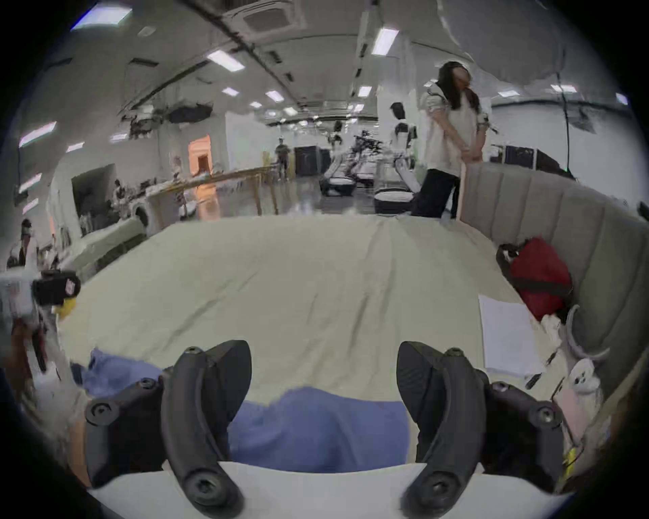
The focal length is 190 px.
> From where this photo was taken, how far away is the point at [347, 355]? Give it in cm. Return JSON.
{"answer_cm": 29.3}
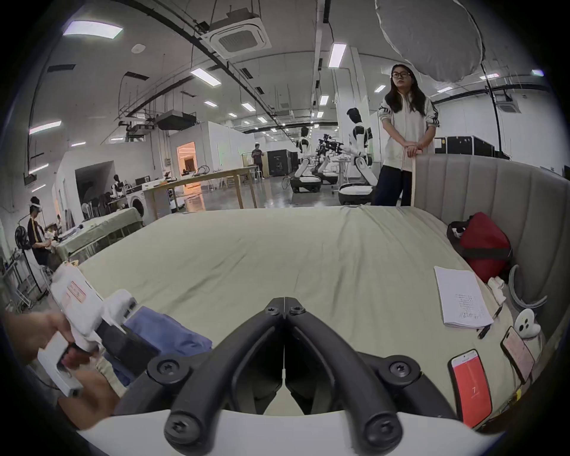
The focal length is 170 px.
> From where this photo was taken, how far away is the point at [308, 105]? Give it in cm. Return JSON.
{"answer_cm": 651.6}
